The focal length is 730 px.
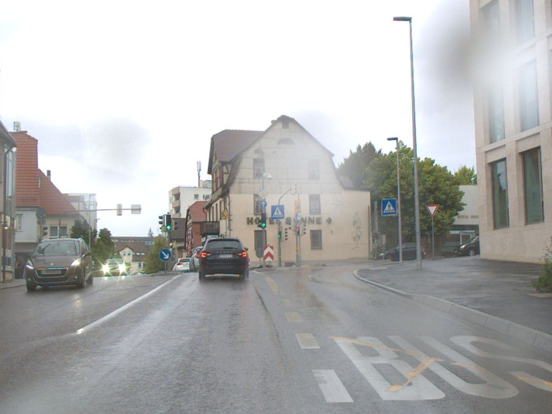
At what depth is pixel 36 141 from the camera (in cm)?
6296

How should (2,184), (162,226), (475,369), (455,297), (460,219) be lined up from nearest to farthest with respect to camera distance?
(475,369) < (455,297) < (2,184) < (162,226) < (460,219)

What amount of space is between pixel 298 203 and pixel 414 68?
25.0 metres

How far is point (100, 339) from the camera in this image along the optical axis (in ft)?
34.8

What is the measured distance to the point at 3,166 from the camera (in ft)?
109

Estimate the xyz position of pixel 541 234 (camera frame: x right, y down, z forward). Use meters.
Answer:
(11.56, 1.15, 31.51)

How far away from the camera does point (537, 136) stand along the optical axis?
104 ft

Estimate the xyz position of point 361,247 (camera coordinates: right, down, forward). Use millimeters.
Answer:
(7713, 3501, 65462)

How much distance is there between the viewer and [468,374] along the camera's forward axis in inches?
304

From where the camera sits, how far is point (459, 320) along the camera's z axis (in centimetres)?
1235

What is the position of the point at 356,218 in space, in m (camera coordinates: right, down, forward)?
(7.32, 1.02, 65.68)

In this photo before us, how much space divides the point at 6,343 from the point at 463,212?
68.5 m

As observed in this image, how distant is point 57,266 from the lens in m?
23.2

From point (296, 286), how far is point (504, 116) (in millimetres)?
13625

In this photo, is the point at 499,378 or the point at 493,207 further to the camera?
the point at 493,207

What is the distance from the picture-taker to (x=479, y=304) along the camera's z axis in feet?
43.2

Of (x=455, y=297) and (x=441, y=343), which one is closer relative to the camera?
(x=441, y=343)

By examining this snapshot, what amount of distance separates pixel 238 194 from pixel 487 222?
3097 centimetres

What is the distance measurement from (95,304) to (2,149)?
1900 cm

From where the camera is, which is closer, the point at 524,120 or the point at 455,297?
the point at 455,297

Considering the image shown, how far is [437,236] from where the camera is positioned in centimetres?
6756

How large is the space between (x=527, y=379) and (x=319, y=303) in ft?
101

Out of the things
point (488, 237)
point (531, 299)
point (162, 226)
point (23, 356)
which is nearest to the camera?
point (23, 356)
